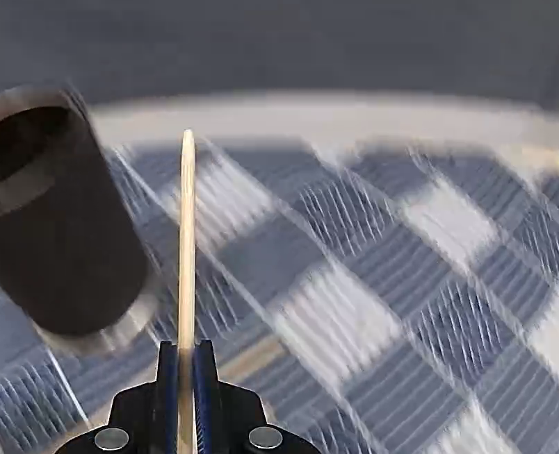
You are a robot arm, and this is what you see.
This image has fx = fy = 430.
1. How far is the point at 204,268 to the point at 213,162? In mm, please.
Close to 118mm.
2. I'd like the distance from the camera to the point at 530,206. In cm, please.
That's 36.6cm.
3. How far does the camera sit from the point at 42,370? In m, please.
It's about 0.274m away.
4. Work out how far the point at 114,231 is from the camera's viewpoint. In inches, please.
I'd say 8.5in.
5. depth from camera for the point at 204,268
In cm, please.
The depth is 33.2cm.
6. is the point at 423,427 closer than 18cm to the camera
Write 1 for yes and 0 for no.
0
